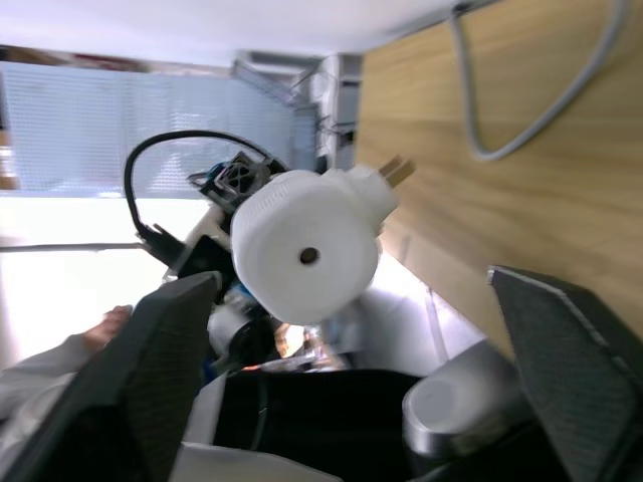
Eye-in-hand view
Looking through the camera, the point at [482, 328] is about 37.4 cm away.
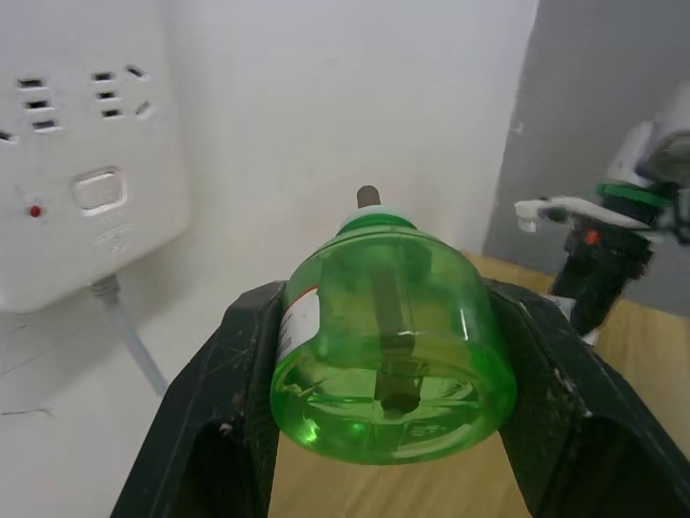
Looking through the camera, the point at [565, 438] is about 6.0 cm away.
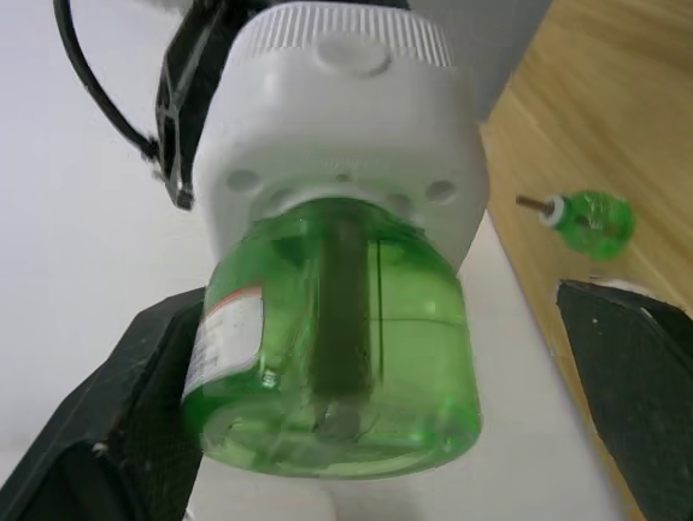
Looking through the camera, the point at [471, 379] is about 7.6 cm away.
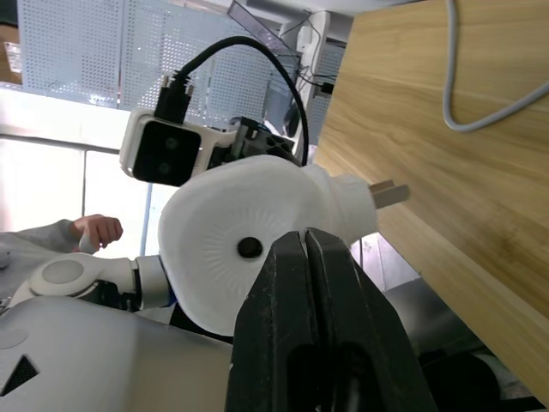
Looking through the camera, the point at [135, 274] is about 38.1 cm away.
